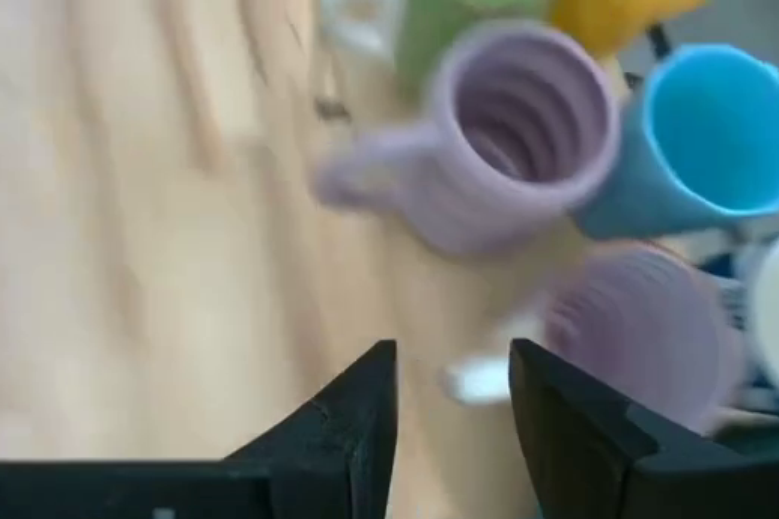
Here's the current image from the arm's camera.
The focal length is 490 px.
If this photo were flipped left-to-right, would the mug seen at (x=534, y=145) be to the right or left of the handle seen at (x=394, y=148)? Answer in JSON.
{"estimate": "left"}
In a frame centered on the mug with image x pointing right, is the x coordinate of the handle positive or negative? Answer in JSON.
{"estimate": "negative"}
